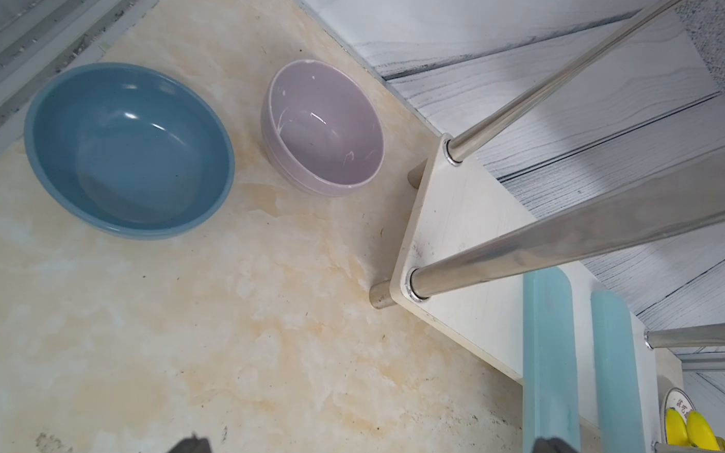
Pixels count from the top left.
Looking through the camera, the blue bowl at (x=128, y=148) is about 26 centimeters away.
Looking through the camera, the surface at (x=44, y=165) is about 21 centimeters away.
Looking through the camera, the surface at (x=593, y=109) is about 44 centimeters away.
